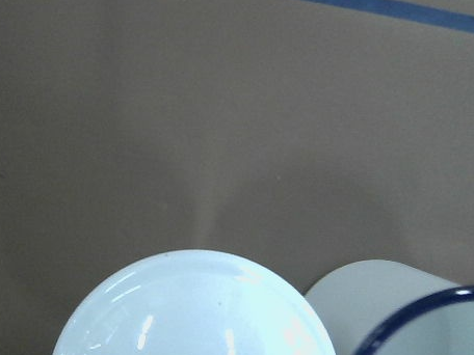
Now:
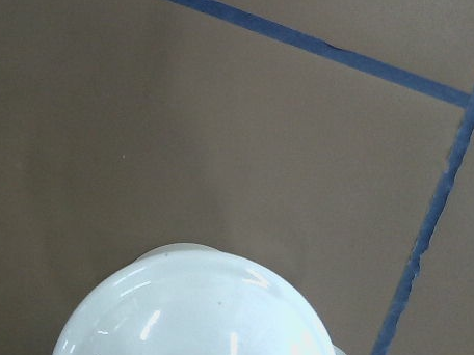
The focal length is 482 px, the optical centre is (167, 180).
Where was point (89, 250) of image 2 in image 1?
hidden
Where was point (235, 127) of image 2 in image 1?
[396, 124]
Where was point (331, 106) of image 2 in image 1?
out of view
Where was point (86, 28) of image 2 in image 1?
[218, 45]
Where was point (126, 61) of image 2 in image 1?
[267, 74]
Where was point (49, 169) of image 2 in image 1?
[203, 206]
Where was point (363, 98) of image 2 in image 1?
out of view
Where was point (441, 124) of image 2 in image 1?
out of view
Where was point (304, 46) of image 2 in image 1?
[454, 25]
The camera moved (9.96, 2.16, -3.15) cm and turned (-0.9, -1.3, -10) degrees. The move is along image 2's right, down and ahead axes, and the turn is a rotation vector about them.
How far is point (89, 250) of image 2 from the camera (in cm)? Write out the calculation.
Same point in image 1: hidden, so can't triangulate
Estimated depth ≈ 31.0 cm
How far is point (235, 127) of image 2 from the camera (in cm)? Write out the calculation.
Same point in image 1: (396, 124)
Lens distortion: small
Without the rotation = (396, 124) rotated by (0.9, 1.3, 10) degrees = (417, 158)
Disparity in x = 417 − 235 = 182 px
Pixels from centre = 417 − 167 = 250 px
Depth = (focal length × move right − pixels from centre × move ahead) / disparity = (482 × 9.96 − 250 × (-3.15)) / 182 = (4800.72 − (-787.5)) / 182 = 5588.22 / 182 = 30.7 cm
